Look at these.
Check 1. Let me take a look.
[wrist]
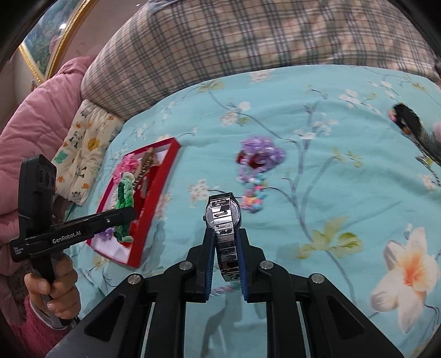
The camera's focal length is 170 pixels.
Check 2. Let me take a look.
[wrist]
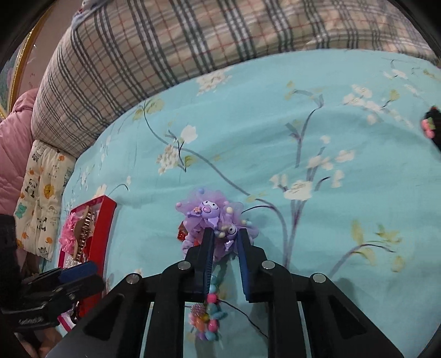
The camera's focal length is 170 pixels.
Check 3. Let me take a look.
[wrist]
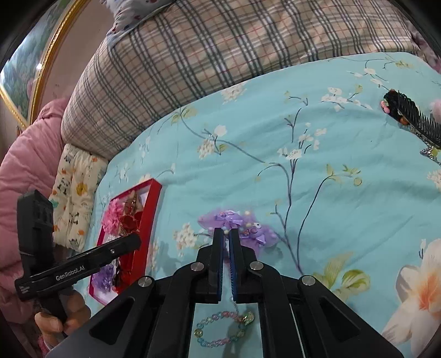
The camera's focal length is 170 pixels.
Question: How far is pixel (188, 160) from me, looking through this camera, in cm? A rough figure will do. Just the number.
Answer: 34

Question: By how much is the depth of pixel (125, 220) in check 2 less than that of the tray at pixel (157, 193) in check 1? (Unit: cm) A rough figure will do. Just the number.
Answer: 9

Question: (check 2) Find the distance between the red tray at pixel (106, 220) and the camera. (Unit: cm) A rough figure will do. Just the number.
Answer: 22

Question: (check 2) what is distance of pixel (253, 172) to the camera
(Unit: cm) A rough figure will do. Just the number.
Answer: 16

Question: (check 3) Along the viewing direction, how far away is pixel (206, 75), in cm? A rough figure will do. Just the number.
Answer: 35

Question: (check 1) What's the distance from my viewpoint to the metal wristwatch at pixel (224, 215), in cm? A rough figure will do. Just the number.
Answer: 13

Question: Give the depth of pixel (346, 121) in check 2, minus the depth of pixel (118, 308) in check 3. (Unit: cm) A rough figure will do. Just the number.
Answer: 7

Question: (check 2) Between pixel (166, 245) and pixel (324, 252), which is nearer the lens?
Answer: pixel (324, 252)

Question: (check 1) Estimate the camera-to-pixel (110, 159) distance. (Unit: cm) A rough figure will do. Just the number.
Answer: 52

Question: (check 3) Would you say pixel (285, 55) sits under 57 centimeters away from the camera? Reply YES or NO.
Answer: YES

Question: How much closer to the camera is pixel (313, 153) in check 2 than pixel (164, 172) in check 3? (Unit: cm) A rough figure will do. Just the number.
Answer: 23

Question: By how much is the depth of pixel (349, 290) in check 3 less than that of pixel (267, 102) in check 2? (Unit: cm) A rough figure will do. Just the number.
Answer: 8

